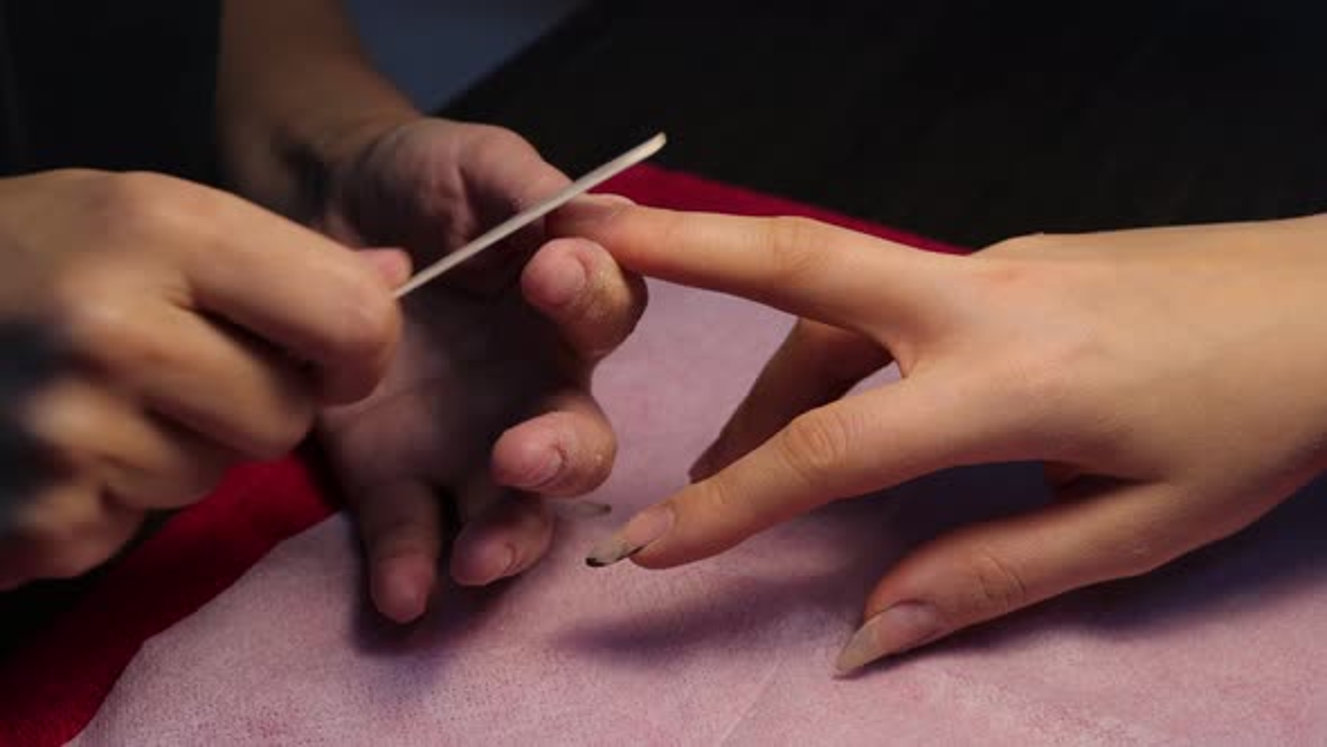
Q1. Tell me the distance between the camera and the nail file at (536, 212).
A1. about 448 millimetres

